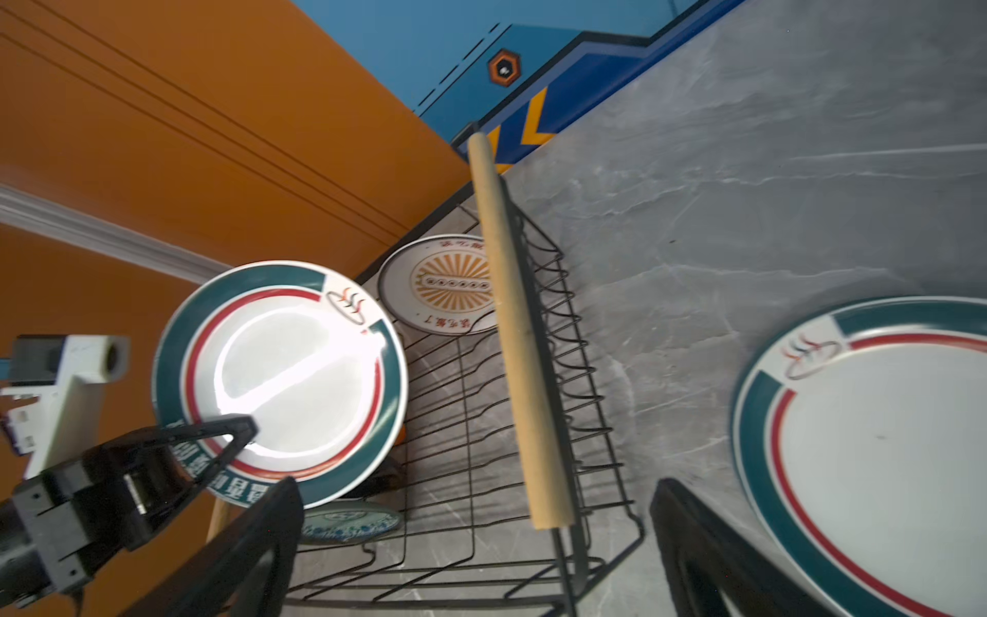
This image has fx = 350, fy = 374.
Given a maximum fingertip travel of 20 centimetres, is the matching teal-rimmed plate at 865,454 out of reach of the gripper?
[A] No [B] Yes
Answer: B
Judging by the photo, is the sunburst plate at 448,283 left of the gripper fingertips or right of them?
[A] left [B] right
Answer: A
Does forward motion of 20 centimetres put the gripper's fingertips on the near side of the point level with the sunburst plate at 448,283?
[A] No [B] Yes
Answer: B
Within the camera frame, is the sunburst plate at 448,283 situated up or down from the matching teal-rimmed plate at 865,454?
[A] up [B] down
Answer: A
